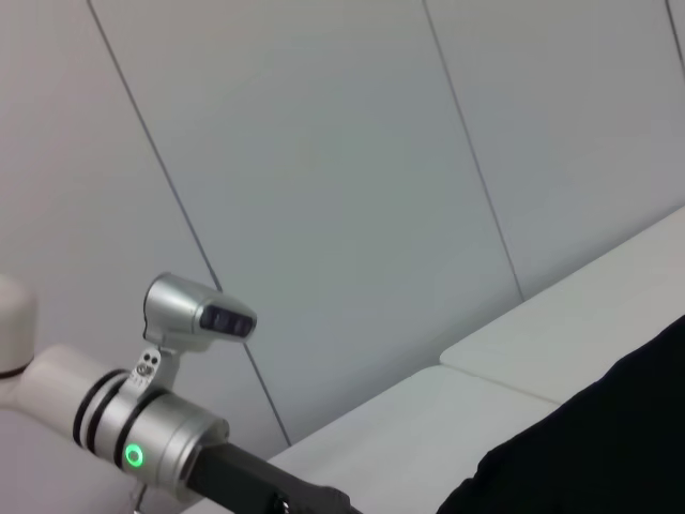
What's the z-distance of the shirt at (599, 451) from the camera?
It's roughly 52.6 cm from the lens.
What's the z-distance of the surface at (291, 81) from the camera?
It's roughly 77.6 cm from the lens.
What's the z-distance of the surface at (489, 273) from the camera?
It's roughly 90.8 cm from the lens.
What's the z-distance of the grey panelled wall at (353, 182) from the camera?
It's roughly 81.9 cm from the lens.
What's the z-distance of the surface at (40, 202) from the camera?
It's roughly 69.4 cm from the lens.
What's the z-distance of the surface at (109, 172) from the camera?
It's roughly 71.5 cm from the lens.
